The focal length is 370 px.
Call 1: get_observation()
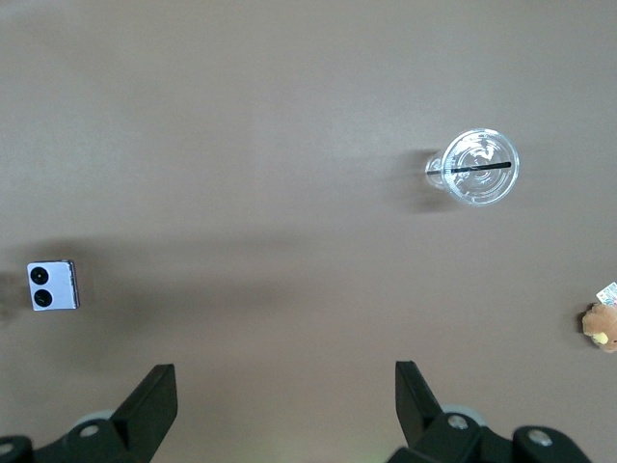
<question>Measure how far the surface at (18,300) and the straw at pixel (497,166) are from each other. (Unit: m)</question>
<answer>0.804 m</answer>
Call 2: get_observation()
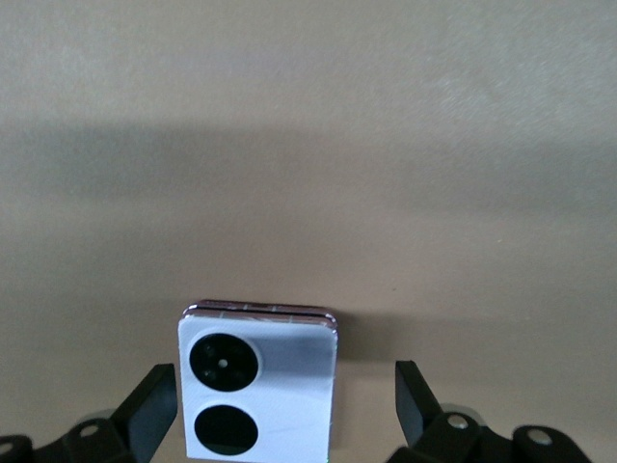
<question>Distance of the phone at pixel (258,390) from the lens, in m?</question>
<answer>0.174 m</answer>
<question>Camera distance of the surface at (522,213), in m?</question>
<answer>0.162 m</answer>
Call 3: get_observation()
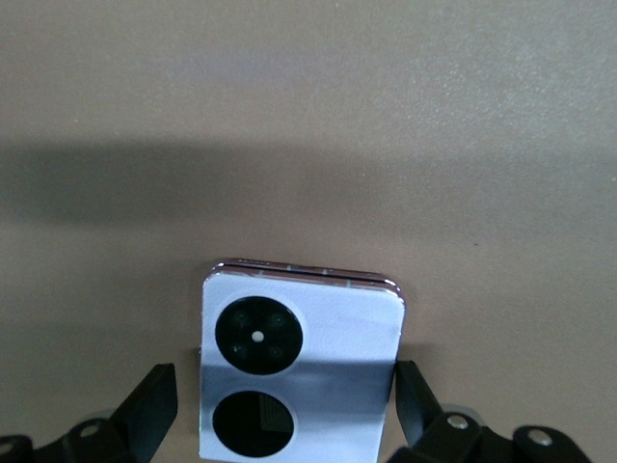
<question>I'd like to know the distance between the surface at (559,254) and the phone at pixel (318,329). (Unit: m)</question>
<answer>0.095 m</answer>
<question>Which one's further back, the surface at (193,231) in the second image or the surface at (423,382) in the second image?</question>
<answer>the surface at (193,231) in the second image</answer>
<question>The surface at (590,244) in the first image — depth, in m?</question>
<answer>0.616 m</answer>
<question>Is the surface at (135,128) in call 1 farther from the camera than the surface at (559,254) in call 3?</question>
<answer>yes</answer>
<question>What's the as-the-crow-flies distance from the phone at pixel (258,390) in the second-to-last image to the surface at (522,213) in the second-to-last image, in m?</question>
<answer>0.144 m</answer>
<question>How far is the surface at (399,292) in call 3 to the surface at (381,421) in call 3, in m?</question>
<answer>0.050 m</answer>
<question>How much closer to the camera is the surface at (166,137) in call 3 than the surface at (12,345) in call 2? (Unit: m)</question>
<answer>0.059 m</answer>
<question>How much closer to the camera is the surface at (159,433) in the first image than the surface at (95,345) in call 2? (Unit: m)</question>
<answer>0.062 m</answer>
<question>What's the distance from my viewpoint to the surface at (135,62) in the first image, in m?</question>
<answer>0.599 m</answer>
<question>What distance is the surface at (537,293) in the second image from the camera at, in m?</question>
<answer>0.172 m</answer>
